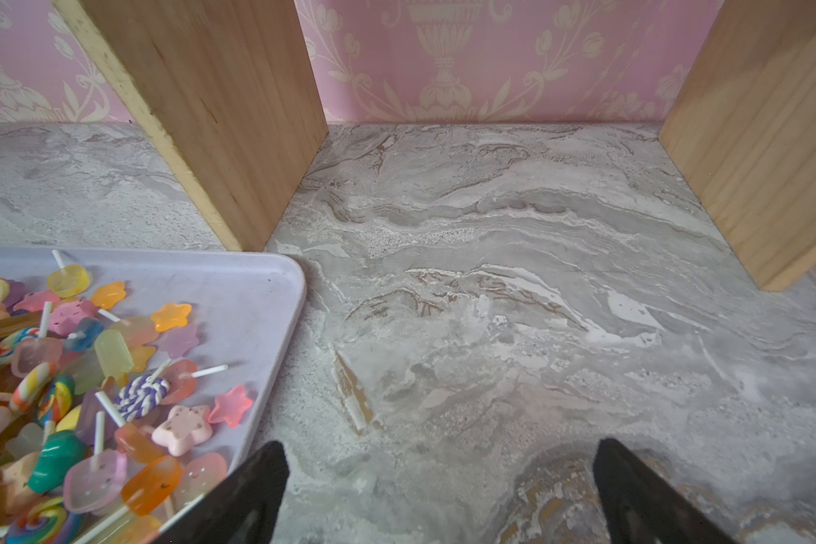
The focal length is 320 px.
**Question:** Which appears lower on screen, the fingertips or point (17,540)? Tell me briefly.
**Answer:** In the image, point (17,540) appears lower than the fingertips.

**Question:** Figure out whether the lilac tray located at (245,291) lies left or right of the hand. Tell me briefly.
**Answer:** left

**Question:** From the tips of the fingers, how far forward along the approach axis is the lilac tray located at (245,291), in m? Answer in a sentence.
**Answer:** The lilac tray located at (245,291) is 0.136 m ahead.

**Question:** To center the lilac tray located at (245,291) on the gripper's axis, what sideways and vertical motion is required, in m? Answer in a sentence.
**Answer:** In the gripper frame, pointing the fingers straight at the lilac tray located at (245,291) calls for a shift of 0.139 m to the left and 0.022 m down.

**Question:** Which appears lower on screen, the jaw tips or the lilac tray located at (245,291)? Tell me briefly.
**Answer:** In the shot, the jaw tips appear lower than the lilac tray located at (245,291).

